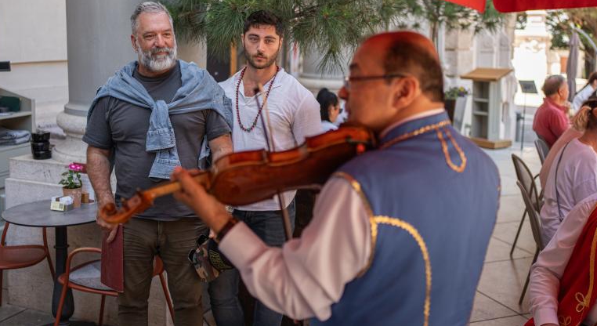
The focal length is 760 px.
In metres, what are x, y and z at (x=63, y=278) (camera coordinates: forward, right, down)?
(4.31, -1.33, 0.65)

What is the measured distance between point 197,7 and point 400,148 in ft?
10.6

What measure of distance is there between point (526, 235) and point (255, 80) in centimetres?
448

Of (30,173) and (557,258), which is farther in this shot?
(30,173)

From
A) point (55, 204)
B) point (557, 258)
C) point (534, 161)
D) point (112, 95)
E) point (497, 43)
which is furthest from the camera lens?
point (497, 43)

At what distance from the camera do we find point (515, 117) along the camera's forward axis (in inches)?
604

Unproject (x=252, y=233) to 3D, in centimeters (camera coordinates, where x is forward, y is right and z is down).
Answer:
(192, -12, 18)

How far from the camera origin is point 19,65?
27.3 ft

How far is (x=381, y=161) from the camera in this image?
5.96ft

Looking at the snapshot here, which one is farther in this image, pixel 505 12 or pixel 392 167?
pixel 505 12

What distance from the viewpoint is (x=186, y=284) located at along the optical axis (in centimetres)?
366

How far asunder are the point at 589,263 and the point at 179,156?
1.86m

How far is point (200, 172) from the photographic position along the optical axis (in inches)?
78.5

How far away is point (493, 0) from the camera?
4.65 m

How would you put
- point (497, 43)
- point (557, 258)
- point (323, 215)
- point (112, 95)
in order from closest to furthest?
point (323, 215) < point (557, 258) < point (112, 95) < point (497, 43)

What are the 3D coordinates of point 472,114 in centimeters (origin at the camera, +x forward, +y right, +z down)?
(1425, 323, -90)

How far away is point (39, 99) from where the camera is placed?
334 inches

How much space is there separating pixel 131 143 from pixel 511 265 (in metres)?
4.03

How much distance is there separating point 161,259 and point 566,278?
6.61 feet

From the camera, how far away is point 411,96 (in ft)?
6.18

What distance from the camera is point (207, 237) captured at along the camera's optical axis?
3.66 meters

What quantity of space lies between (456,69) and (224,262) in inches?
615
